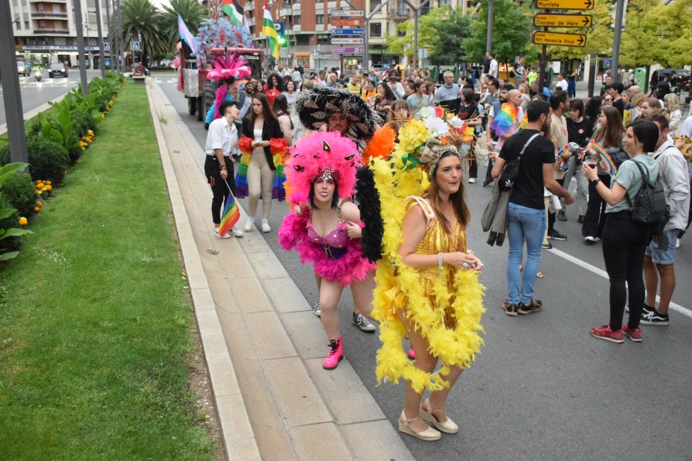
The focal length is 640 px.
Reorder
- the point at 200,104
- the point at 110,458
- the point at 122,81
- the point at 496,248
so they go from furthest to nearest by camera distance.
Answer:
the point at 122,81 → the point at 200,104 → the point at 496,248 → the point at 110,458

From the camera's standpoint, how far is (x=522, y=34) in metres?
32.8

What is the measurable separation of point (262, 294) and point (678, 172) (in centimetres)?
410

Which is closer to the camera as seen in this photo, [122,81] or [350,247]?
[350,247]

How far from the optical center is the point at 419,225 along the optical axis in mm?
3738

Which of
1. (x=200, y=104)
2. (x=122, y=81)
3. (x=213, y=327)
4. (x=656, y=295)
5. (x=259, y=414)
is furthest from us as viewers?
(x=122, y=81)

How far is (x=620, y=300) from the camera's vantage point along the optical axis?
211 inches

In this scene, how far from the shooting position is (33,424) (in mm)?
3799

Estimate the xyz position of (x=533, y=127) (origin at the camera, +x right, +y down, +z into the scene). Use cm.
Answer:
(179, -99, 607)

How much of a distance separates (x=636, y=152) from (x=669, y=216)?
2.45ft

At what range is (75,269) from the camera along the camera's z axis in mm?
6543

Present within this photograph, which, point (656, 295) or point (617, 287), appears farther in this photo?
point (656, 295)

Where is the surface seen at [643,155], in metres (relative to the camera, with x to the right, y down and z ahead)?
(2.43, -0.61, 5.18)

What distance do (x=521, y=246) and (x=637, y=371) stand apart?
5.25 feet

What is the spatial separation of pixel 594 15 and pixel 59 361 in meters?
35.2

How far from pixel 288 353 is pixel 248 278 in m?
2.01

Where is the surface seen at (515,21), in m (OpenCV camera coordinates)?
(8.59, -10.57, 32.09)

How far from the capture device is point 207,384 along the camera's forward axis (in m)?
4.51

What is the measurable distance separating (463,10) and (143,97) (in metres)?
48.8

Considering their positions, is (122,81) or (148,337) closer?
(148,337)

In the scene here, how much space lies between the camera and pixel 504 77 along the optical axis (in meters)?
23.7

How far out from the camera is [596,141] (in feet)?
25.6

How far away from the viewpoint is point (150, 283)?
20.5ft
